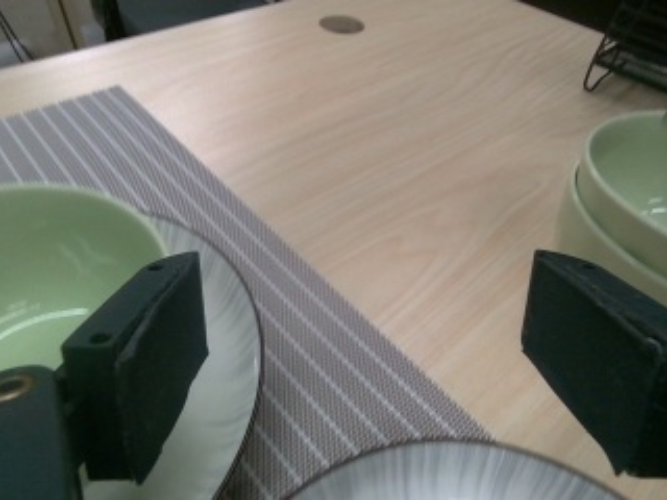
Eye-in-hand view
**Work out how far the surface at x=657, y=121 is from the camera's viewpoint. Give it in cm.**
24.2 cm from the camera.

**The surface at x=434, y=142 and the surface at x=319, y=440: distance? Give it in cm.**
They're about 24.3 cm apart.

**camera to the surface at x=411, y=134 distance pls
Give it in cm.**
Somewhere near 35.5 cm.

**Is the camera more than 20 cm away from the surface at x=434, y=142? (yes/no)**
Yes

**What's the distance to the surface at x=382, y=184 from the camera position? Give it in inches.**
Roughly 12.3 in from the viewpoint.

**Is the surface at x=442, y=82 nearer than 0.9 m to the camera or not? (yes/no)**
Yes

